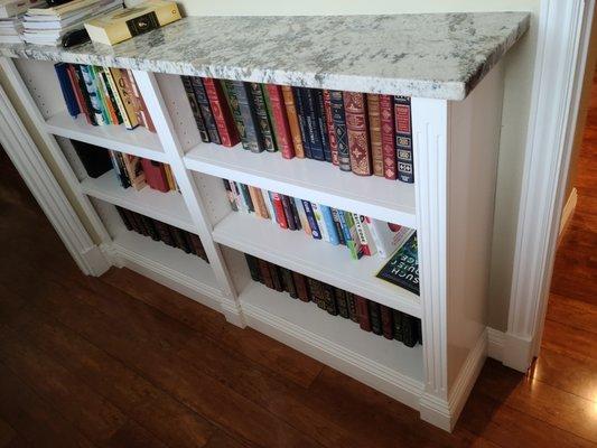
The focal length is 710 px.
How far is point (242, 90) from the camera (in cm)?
206.2
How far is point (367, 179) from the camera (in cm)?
192.5
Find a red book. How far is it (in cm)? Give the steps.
Pixel: (388, 137)
Opposite edges: (385, 95), (390, 178)
Span in pixels = √((390 - 385)² + (178 - 95)²) = 83 px
Real span ≈ 21.4 cm
Depth = focal length × real span / span in pixels = 710 × 21.4 / 83 = 183.1 cm
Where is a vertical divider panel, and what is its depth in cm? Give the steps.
Pixel: (189, 192)
Opposite edges: (140, 71), (241, 326)
Span in pixels = √((241 - 140)² + (326 - 71)²) = 274 px
Real span ≈ 88.7 cm
Depth = focal length × real span / span in pixels = 710 × 88.7 / 274 = 229.8 cm
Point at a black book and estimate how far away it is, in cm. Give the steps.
Pixel: (341, 129)
Opposite edges: (335, 91), (346, 170)
Span in pixels = √((346 - 335)² + (170 - 91)²) = 80 px
Real span ≈ 21.6 cm
Depth = focal length × real span / span in pixels = 710 × 21.6 / 80 = 191.7 cm
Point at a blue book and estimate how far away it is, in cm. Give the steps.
Pixel: (67, 89)
Opposite edges: (58, 63), (75, 115)
Span in pixels = √((75 - 58)² + (115 - 63)²) = 55 px
Real span ≈ 20.8 cm
Depth = focal length × real span / span in pixels = 710 × 20.8 / 55 = 268.5 cm
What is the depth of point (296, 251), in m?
2.260
